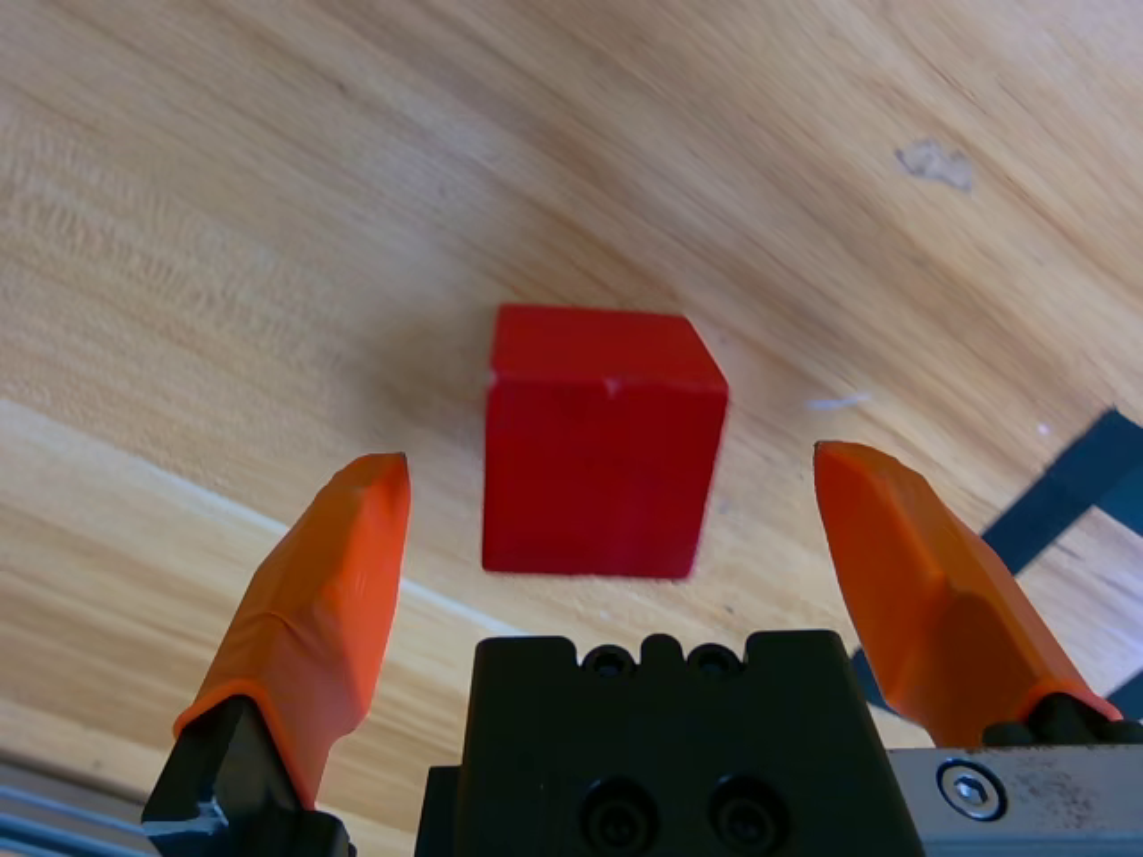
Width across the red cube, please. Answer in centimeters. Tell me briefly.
To grasp the red cube, the gripper must open about 3.8 cm.
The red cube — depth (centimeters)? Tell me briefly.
The camera is separated from the red cube by 11.1 cm.
